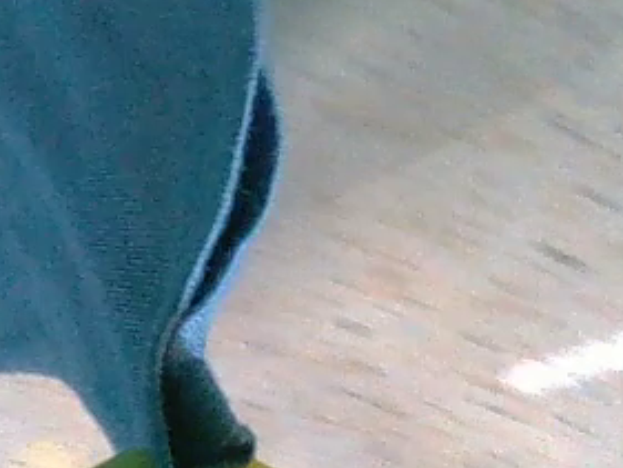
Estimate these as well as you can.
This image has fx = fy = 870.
Prompt: Please give distance of point (508, 198) from point (378, 72). Use cm.
Response: ~3.0 centimeters.

Prompt: If I'm looking through this camera, how far away is point (78, 67)? Use cm.
Response: ~17.4 centimeters.

Prompt: For this image, determine the depth of point (182, 18). Use cm.
Response: ~16.1 centimeters.

